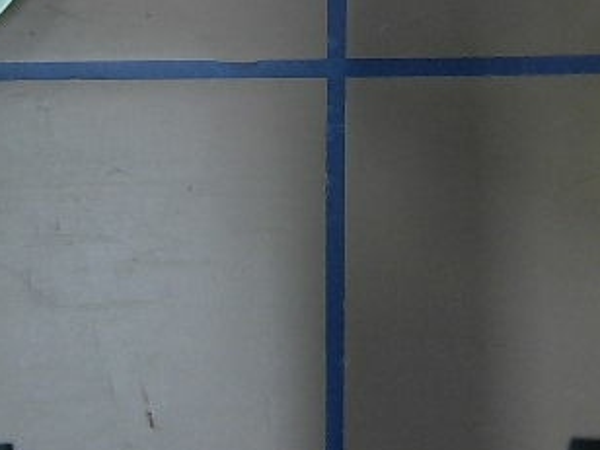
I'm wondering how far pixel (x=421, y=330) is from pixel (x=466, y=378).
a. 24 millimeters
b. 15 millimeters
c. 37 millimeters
c

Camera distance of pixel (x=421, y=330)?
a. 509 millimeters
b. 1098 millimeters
a

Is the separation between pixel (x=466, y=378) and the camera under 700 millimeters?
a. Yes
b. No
a

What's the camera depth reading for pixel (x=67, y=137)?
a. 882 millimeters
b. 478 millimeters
b

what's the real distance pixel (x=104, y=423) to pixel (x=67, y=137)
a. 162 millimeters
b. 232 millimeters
a

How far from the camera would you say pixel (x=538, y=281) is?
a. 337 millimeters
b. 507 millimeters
b

